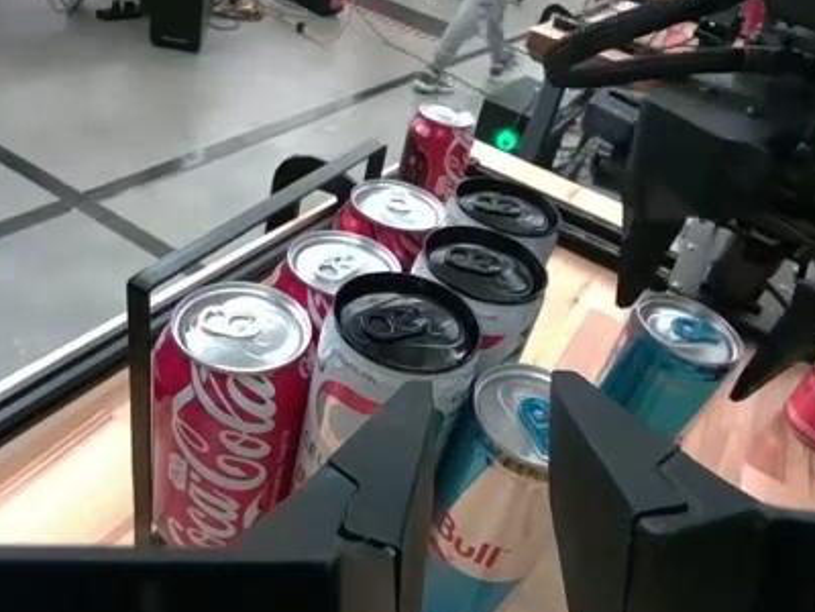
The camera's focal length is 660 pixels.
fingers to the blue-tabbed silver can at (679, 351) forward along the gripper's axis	176 millimetres.
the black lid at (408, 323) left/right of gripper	Left.
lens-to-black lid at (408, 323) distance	234 millimetres.
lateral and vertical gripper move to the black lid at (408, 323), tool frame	11 millimetres to the left, 33 millimetres down.
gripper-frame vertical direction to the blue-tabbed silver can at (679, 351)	Down.
